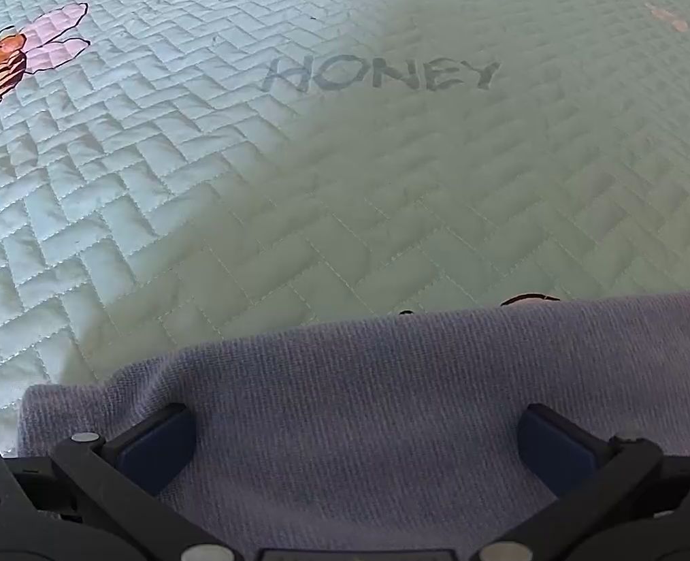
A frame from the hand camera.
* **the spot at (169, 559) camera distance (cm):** 5.9
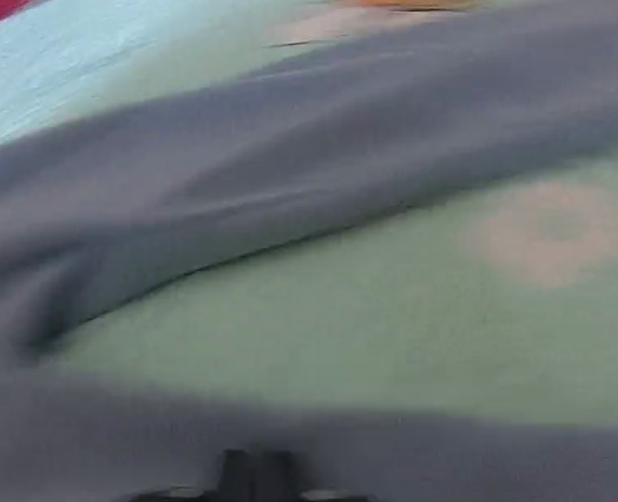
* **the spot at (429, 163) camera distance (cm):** 22.9
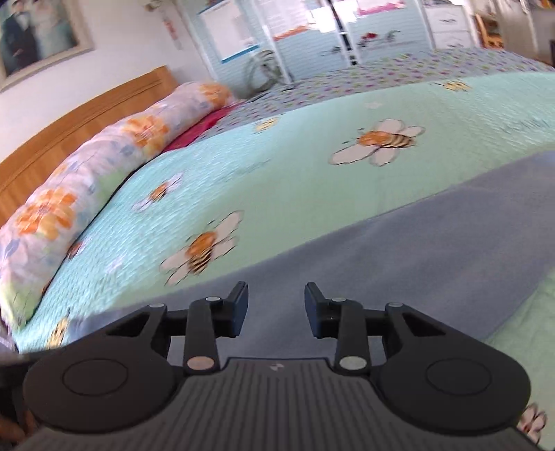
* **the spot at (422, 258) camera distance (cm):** 18.9
